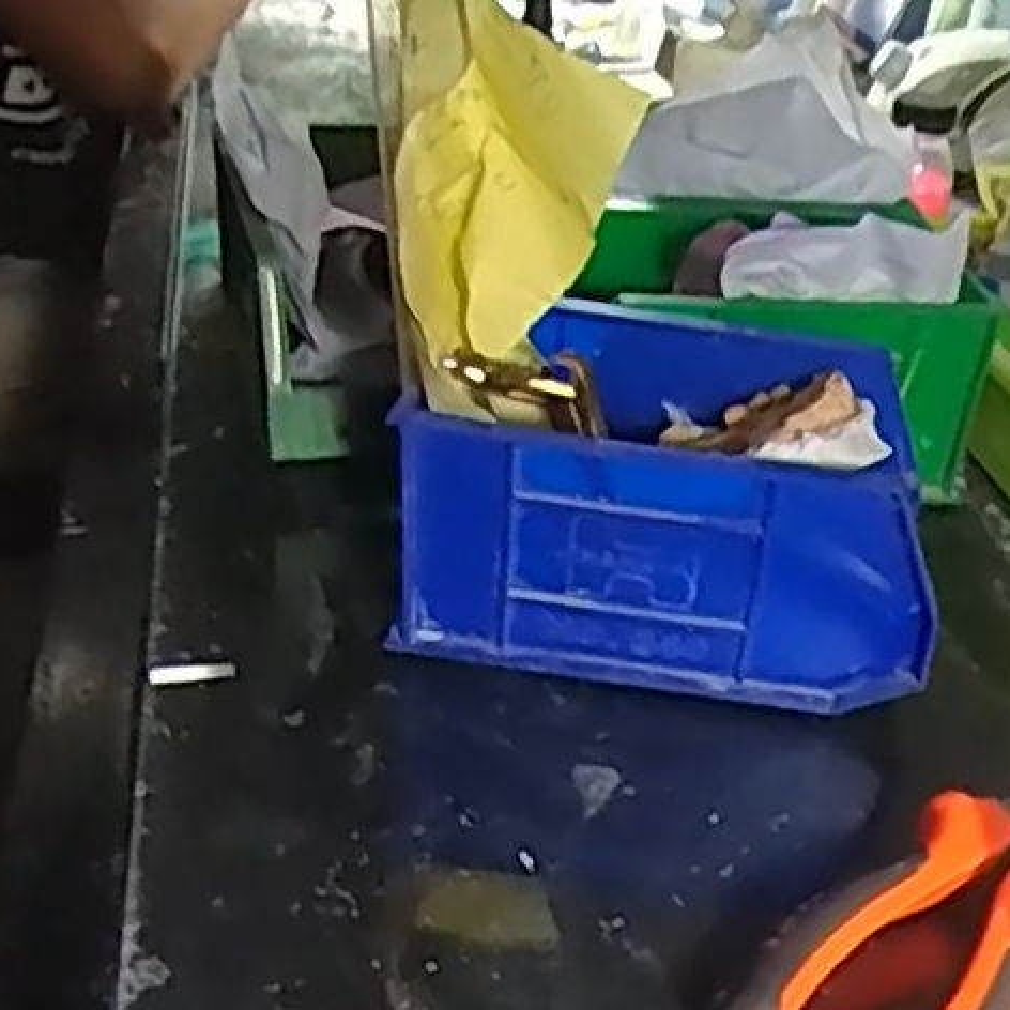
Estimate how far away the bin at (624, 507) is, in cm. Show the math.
Edge pixels: (398, 467), (921, 545)
Physical span ≈ 17.8 cm
Apparent span = √((921 − 398)² + (545 − 467)²) = 529 px
Focal length ≈ 1410 px
Depth = focal length × physical span / apparent span = 1410 × 17.8 / 529 = 47.4 cm
